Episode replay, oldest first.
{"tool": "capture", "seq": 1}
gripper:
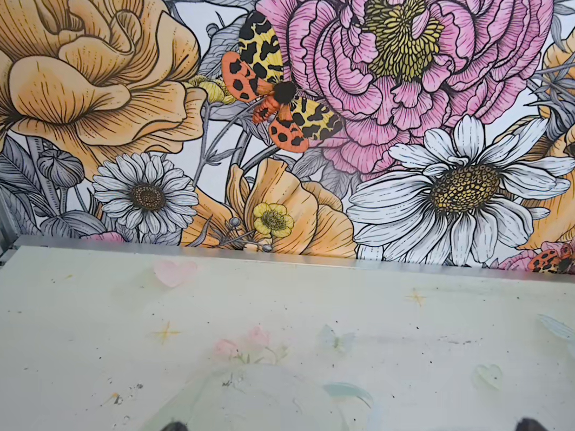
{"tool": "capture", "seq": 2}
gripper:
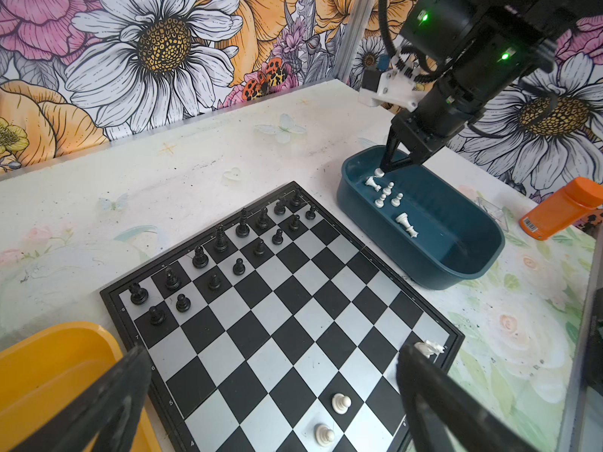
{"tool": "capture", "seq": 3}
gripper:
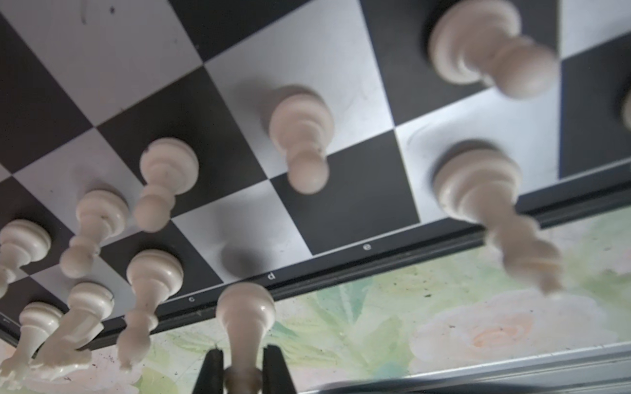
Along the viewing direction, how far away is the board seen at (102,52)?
~0.068 m
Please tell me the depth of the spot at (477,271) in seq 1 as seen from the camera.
~0.583 m
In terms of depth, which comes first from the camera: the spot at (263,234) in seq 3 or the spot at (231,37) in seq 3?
The spot at (231,37) in seq 3
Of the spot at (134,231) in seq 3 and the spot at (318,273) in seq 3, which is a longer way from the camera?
The spot at (318,273) in seq 3
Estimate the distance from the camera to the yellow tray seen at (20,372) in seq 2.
~0.200 m
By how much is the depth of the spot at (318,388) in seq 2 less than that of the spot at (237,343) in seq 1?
0.157 m
